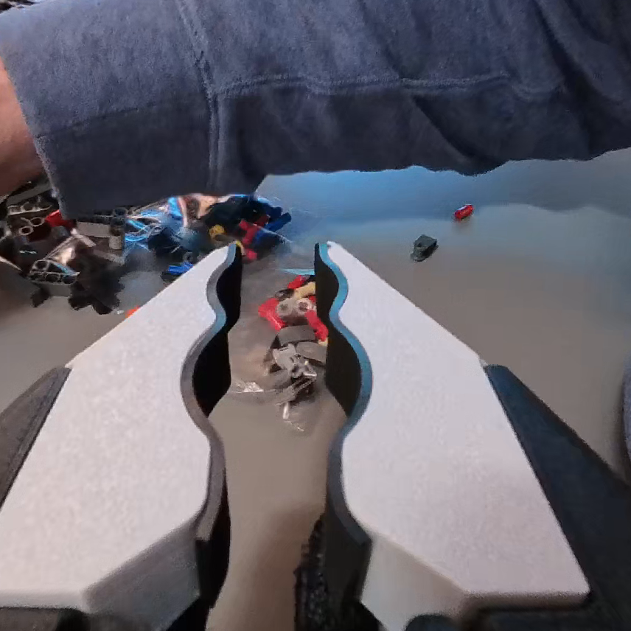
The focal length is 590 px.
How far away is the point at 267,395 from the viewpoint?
0.241m

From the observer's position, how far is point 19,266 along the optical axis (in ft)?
0.892

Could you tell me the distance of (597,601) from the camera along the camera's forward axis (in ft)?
0.211

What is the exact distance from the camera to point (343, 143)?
245mm

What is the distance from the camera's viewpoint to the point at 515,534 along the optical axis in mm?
70

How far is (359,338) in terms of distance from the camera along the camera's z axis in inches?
3.99

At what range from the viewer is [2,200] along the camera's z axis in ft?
0.997
